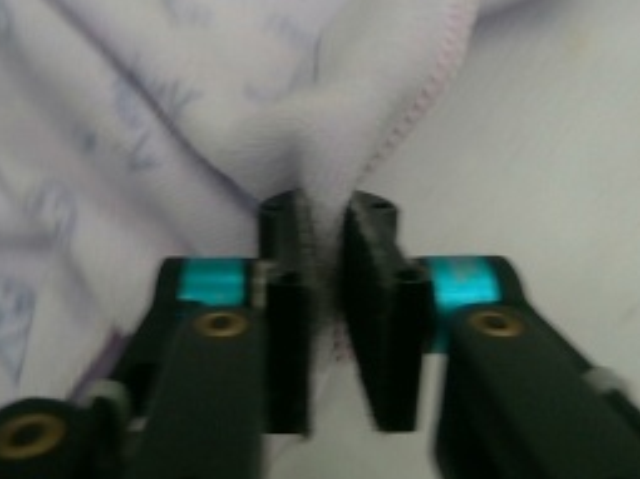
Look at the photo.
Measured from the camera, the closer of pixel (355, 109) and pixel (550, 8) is pixel (355, 109).
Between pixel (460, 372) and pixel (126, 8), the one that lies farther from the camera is pixel (126, 8).
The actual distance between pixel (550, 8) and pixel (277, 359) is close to 156 millimetres.
